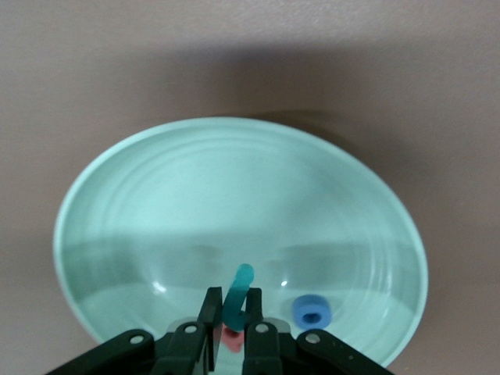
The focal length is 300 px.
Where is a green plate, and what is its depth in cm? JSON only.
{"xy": [141, 235], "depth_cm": 17.8}
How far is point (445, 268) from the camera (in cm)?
17.2
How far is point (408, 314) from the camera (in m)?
0.159
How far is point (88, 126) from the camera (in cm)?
15.5
